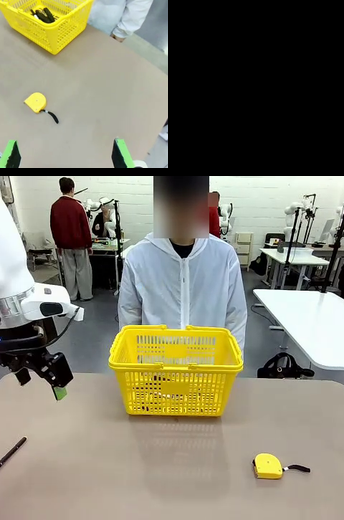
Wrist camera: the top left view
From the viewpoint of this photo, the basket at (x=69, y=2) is 65 centimeters away.
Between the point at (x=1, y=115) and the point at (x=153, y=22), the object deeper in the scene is the point at (x=153, y=22).
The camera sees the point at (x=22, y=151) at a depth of 46 centimeters.
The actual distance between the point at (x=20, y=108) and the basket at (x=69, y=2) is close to 46 centimeters.
